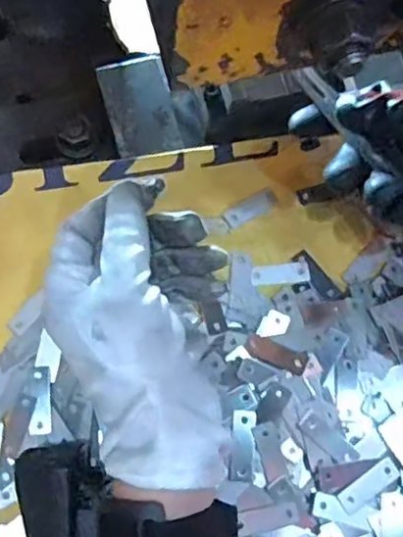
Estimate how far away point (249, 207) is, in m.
0.375
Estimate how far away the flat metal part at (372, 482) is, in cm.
32.5
